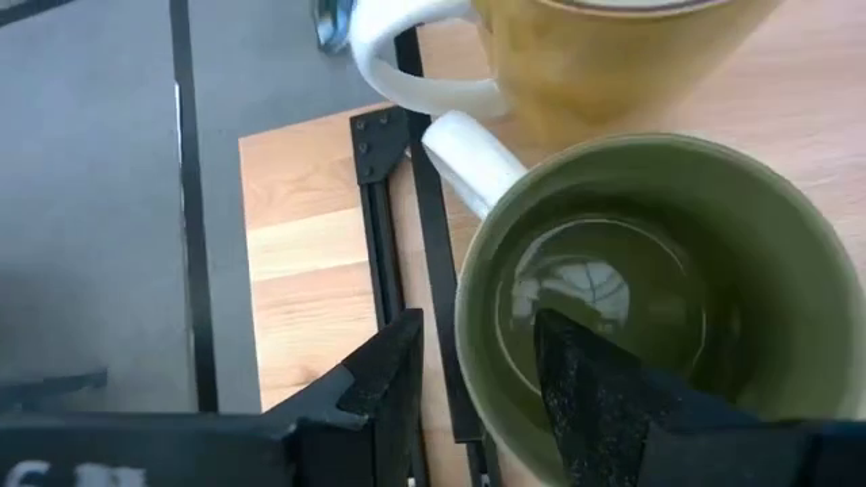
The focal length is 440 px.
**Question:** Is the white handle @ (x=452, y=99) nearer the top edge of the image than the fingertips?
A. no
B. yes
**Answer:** B. yes

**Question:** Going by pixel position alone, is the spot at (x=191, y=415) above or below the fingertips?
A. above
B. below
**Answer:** B. below

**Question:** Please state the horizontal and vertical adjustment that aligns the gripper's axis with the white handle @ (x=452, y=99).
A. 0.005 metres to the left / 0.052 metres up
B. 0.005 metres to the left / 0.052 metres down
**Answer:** A. 0.005 metres to the left / 0.052 metres up

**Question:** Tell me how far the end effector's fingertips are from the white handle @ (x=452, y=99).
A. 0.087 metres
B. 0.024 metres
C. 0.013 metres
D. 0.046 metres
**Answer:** A. 0.087 metres

